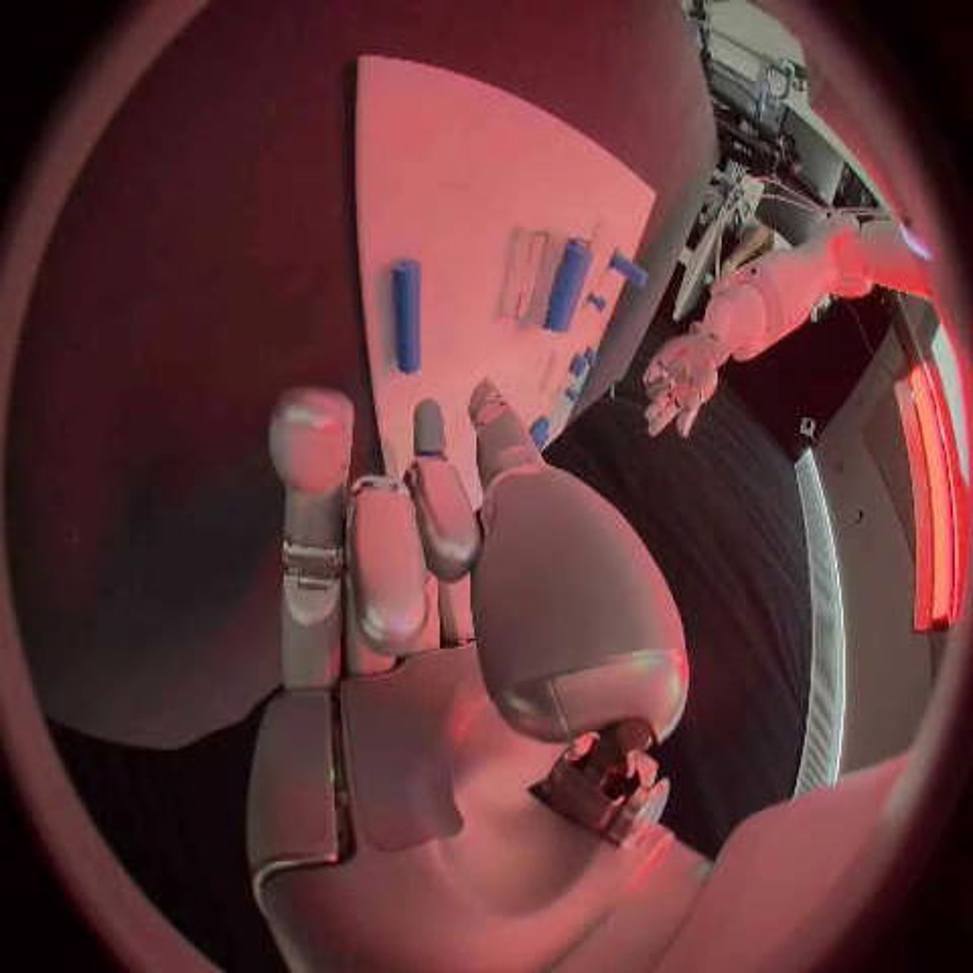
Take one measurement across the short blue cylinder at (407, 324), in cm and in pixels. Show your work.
True size ~ 4.9 cm
Edges: (407, 260), (407, 371)
Size in pixels = 371 - 260 = 111 px
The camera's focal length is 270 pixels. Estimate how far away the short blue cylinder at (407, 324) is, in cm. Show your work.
Distance from the camera = focal length * true size / size in pixels = 270 * 4.9 / 111 = 11.9 cm
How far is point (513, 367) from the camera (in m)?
0.26
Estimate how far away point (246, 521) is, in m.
0.13
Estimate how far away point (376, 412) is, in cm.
16.7
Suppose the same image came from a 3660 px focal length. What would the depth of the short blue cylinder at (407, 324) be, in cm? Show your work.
Distance from the camera = focal length * true size / size in pixels = 3660 * 4.9 / 111 = 161.6 cm
